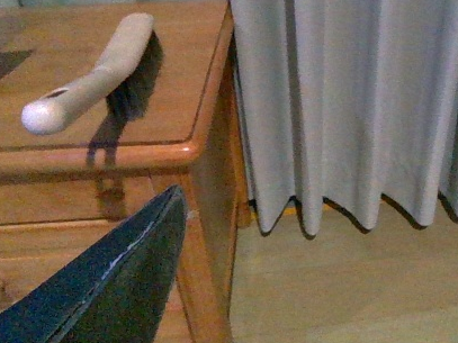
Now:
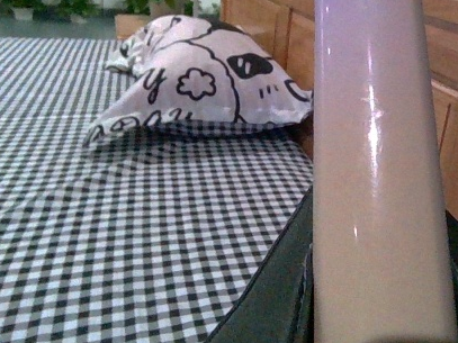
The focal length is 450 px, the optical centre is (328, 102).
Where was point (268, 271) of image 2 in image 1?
on the gripper
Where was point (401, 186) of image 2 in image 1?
moved
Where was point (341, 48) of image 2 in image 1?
moved
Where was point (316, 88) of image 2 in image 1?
moved
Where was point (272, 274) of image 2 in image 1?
on the gripper
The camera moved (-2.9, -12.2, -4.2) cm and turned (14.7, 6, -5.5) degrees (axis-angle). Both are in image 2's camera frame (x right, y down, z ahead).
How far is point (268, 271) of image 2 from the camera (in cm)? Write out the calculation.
Match in image 1: it moves with the camera, so can't triangulate
Depth by eye ≈ 7.2 cm
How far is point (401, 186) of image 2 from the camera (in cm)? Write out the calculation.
Match in image 1: it moved, so can't triangulate
Depth by eye ≈ 7.6 cm
